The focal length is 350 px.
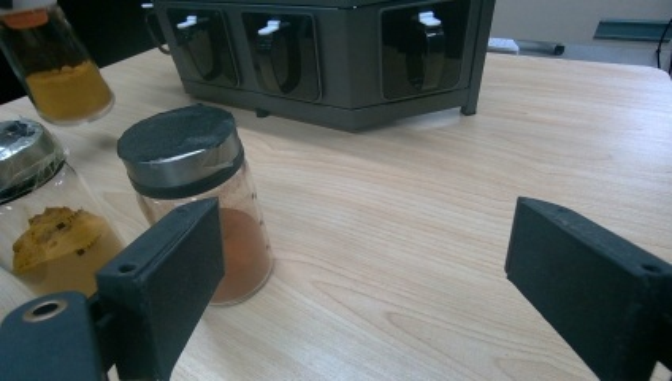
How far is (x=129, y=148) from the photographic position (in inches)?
6.31

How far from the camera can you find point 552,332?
0.615 ft

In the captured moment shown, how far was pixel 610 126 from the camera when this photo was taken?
13.35 inches

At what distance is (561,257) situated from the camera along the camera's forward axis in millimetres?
80

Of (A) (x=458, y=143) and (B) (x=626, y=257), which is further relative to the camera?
(A) (x=458, y=143)

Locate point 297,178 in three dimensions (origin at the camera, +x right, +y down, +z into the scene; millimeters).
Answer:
(-33, -12, 306)

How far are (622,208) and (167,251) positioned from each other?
0.308 m

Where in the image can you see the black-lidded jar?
[195,197]

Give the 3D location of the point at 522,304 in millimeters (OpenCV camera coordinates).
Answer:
(110, 66, 201)

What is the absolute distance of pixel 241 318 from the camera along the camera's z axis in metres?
0.207

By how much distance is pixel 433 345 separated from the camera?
187 mm

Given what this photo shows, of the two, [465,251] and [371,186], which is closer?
[465,251]

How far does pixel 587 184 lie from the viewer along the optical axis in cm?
27.5

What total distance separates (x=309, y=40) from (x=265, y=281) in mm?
217

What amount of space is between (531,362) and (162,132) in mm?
220

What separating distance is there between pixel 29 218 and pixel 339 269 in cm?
17.4

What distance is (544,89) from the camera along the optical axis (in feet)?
1.343

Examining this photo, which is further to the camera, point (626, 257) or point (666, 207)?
point (666, 207)
